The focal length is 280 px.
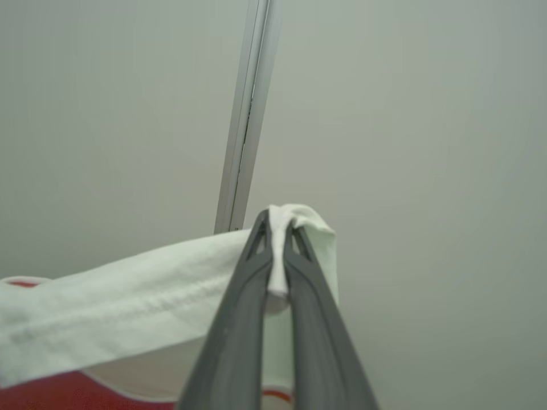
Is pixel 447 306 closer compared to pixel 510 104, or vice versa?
pixel 510 104

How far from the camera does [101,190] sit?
2.288 ft

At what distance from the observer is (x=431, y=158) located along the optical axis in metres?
0.598

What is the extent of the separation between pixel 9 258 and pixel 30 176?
260mm

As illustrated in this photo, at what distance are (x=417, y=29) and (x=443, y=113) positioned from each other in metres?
0.179

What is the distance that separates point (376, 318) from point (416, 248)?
205mm

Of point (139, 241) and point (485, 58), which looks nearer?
point (485, 58)

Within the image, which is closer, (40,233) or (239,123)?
(239,123)

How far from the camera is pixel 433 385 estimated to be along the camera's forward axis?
2.346 ft

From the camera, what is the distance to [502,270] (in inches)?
24.86

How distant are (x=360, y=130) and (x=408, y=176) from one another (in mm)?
150

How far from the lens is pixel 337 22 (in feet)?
1.844

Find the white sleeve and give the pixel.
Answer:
(117, 307)

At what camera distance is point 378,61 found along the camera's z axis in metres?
0.569

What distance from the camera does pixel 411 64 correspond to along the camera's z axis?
1.844ft

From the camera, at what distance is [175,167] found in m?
0.667

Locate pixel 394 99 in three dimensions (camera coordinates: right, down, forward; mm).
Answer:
(258, -226, 581)

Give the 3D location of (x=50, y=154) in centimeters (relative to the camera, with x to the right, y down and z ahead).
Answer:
(-55.3, -12.6, 69.0)
